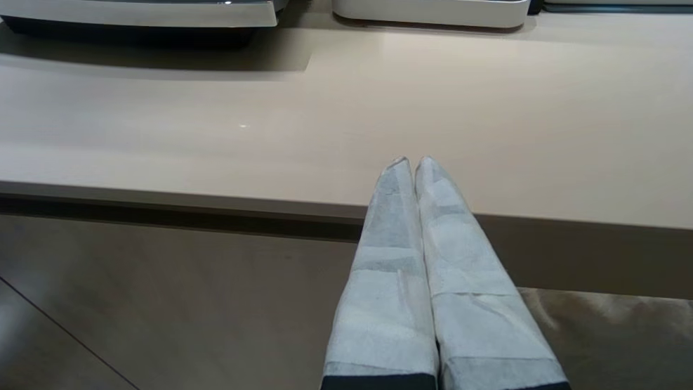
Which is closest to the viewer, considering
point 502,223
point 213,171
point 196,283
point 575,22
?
point 502,223

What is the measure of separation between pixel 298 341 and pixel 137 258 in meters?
0.176

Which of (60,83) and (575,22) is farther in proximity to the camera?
(575,22)

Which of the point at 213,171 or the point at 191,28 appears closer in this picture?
the point at 213,171

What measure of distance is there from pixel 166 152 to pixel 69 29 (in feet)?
0.622

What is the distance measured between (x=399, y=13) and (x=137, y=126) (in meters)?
0.248

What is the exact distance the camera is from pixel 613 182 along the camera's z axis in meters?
0.295

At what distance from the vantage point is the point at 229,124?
1.143 feet

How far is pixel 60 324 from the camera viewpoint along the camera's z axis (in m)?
0.509

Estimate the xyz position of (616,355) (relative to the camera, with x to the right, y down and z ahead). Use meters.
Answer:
(0.390, 0.232, 0.626)

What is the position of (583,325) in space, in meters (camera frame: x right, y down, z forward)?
(0.333, 0.183, 0.612)

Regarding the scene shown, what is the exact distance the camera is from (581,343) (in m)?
0.627

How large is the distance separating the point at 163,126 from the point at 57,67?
5.42 inches

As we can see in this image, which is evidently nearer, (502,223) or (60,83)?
(502,223)

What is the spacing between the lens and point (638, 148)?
31.5 cm

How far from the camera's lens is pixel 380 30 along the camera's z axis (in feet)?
1.407

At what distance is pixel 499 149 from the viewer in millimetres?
320

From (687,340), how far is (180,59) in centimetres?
71.8

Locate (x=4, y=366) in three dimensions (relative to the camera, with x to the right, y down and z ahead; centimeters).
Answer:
(-48.3, 24.3, 66.7)

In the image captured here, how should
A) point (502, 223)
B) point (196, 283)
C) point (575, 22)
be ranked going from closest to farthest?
point (502, 223), point (196, 283), point (575, 22)

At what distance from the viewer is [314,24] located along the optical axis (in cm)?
43.9

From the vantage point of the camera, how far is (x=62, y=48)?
42.6 cm

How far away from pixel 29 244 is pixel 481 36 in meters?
0.426
